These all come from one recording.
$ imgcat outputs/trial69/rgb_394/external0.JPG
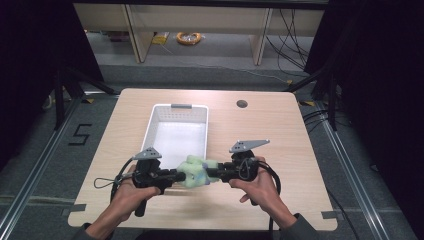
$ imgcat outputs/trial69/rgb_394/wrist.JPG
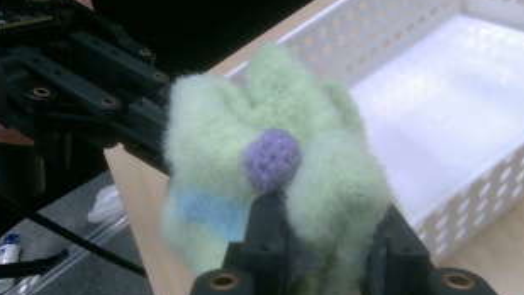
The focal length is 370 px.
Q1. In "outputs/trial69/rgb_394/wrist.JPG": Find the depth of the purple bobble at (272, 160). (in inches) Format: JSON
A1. {"result_in": 3.6}

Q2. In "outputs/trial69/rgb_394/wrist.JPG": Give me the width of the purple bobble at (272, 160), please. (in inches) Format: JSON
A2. {"result_in": 0.6}

